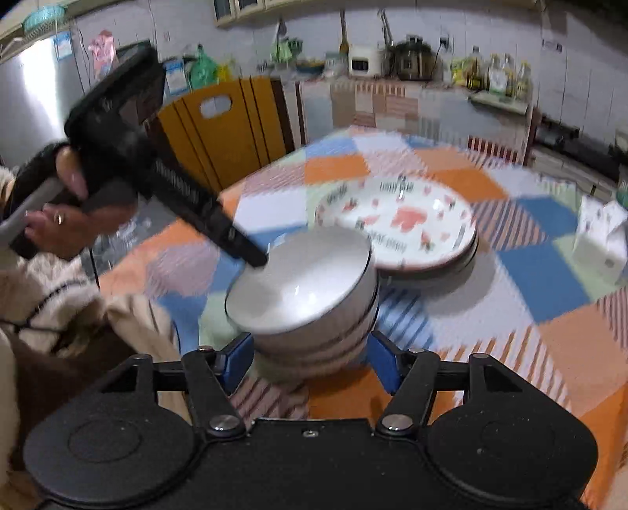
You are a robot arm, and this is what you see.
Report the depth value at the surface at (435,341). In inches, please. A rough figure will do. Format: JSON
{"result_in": 10}
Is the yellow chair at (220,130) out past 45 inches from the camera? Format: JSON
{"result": false}
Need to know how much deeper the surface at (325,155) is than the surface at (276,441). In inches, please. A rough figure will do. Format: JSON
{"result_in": 22}
